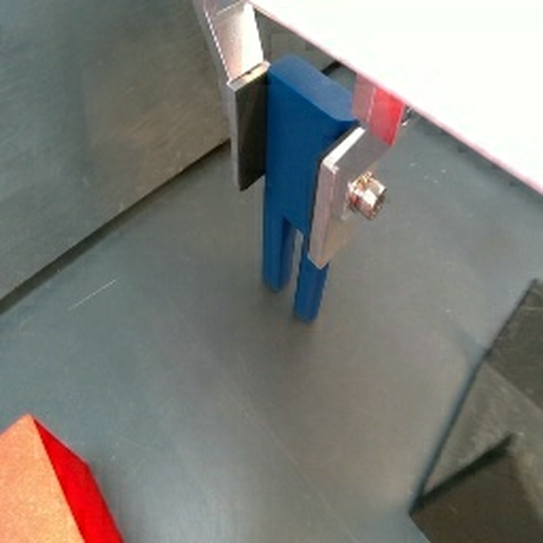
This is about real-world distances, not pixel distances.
[request] Measure how far pixel (x=236, y=28) and pixel (x=395, y=20) are from each other. Tell me briefly.
[reply] I get 74 millimeters.
[request] Work out how far pixel (x=213, y=68) is from the camera's viewpoint. Tell me briefly.
[reply] That's 252 millimeters.
[request] What distance separates pixel (x=236, y=28) from the camera? Tell me briefly.
[reply] Somewhere near 125 millimeters.
[request] Which is nearer to the camera, would you say: pixel (x=406, y=56) or pixel (x=206, y=459)? Tell me briefly.
[reply] Should be pixel (x=406, y=56).
[request] In this picture, how far from the camera is pixel (x=230, y=249)? Tell me briefly.
[reply] 219 millimeters.
[request] Estimate the true distance between pixel (x=213, y=68) and pixel (x=230, y=249). Tell me briefly.
[reply] 111 millimeters
